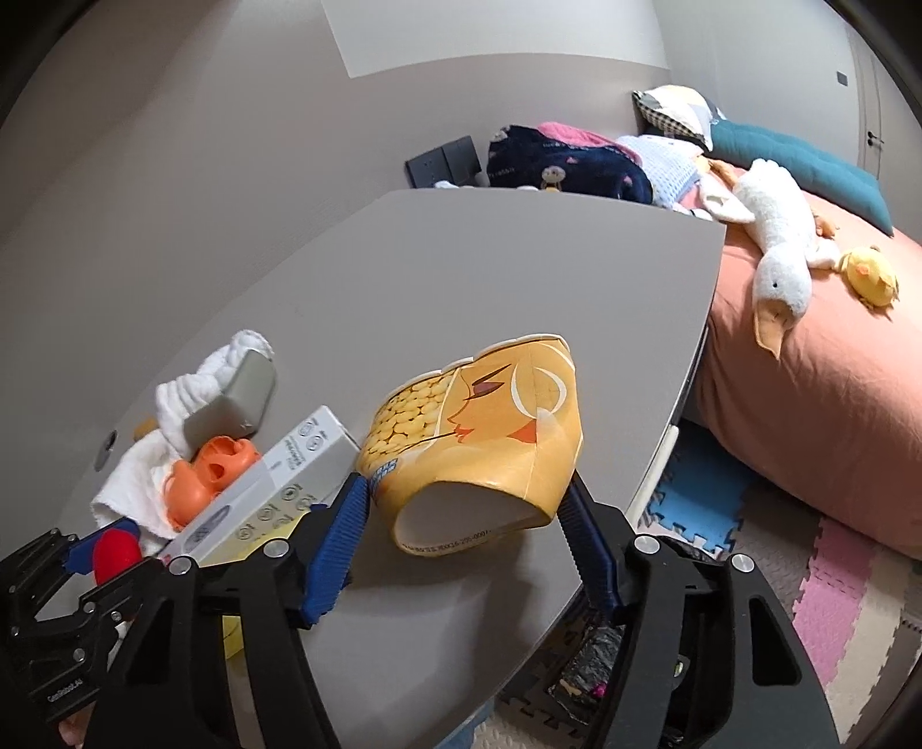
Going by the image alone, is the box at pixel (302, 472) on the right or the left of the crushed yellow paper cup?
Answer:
left
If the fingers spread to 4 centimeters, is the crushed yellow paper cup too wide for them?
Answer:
Yes
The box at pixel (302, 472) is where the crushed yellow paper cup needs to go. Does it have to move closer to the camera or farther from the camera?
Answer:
farther
